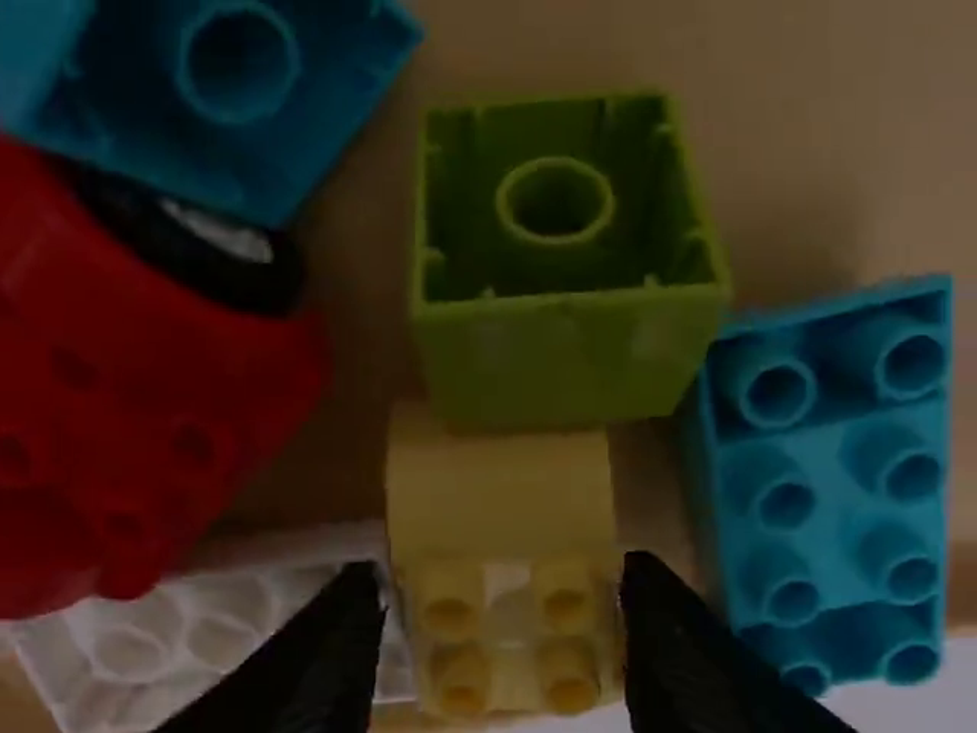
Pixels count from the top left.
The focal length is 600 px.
If the picture were mirrored vertically, on which side of the white studded block at [199, 626] would the blue studded block at [837, 497] show up, right or left? Format: JSON
Answer:
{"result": "right"}
Sweeping your eyes across this photo in one direction, from which side, left or right, should you start so that the blue studded block at [837, 497] is seen before the green block at [565, 342]? Format: JSON
Answer:
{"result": "right"}
If you nudge a selection box from the white studded block at [199, 626] to the pale yellow studded block at [510, 611] on this image using arrow keys, do you press left or right? Format: JSON
Answer:
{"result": "right"}
Rotating the picture 90 degrees counterclockwise, which would sit farther left, the pale yellow studded block at [510, 611] or the blue studded block at [837, 497]? Format: JSON
Answer:
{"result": "the blue studded block"}
